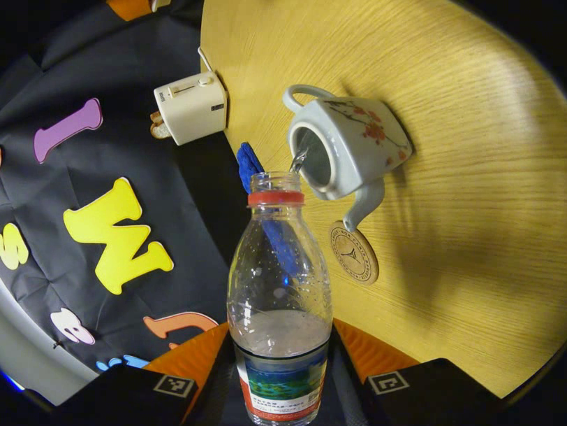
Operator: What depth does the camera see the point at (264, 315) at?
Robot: The depth is 3.7 inches.
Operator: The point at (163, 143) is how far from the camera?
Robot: Looks like 22.9 inches.
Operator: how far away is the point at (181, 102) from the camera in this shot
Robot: It's about 15.8 inches away.
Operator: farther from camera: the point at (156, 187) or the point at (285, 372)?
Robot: Probably the point at (156, 187).
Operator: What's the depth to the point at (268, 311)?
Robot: I'd say 3.7 inches.
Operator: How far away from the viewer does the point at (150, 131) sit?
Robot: 22.2 inches.
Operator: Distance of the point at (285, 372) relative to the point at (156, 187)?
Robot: That's roughly 25.9 inches.
